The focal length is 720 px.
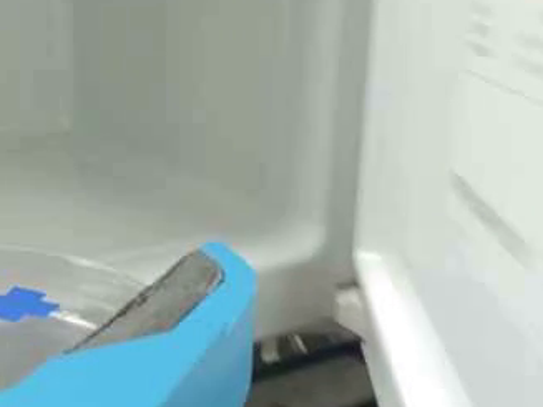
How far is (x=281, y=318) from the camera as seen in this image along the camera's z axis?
0.952ft

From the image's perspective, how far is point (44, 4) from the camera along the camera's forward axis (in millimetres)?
453

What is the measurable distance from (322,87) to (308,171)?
35mm

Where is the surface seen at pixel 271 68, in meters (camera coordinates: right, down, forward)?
(0.000, -0.057, 0.307)

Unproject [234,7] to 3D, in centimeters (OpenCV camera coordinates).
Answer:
(-1.7, -8.8, 32.4)

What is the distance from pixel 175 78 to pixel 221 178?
0.064 metres

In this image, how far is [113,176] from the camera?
37.5 centimetres

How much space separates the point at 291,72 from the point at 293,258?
0.076m

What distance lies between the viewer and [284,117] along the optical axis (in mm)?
303

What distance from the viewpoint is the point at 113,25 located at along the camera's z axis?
1.370ft

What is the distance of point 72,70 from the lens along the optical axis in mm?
466

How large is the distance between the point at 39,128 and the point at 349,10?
10.49 inches

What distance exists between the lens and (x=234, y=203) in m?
0.335

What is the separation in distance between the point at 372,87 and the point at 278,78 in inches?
1.85

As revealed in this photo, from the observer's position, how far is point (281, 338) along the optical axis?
0.976ft

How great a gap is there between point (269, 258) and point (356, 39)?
91mm

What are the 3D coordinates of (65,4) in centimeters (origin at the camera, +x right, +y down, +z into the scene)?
(-13.3, -12.9, 45.8)

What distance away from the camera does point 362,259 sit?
0.264 m
